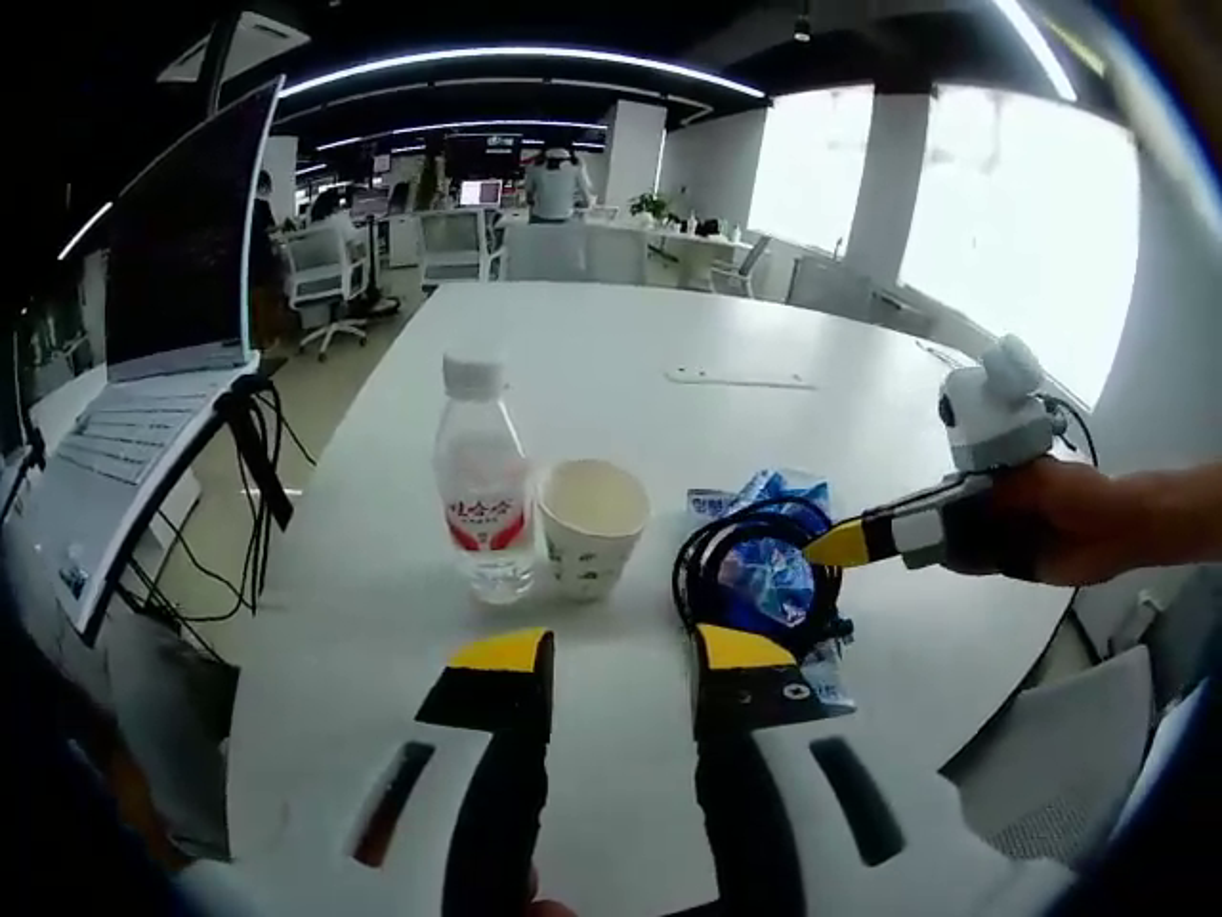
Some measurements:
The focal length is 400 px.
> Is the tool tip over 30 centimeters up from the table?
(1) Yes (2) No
(2) No
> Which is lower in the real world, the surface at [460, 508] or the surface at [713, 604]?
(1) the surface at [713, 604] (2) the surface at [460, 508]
(1) the surface at [713, 604]
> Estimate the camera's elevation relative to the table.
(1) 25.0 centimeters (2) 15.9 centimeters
(1) 25.0 centimeters
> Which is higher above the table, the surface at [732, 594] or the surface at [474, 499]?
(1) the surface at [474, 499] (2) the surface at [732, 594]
(1) the surface at [474, 499]
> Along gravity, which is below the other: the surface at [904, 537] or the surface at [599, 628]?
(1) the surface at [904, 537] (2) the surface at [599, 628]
(2) the surface at [599, 628]
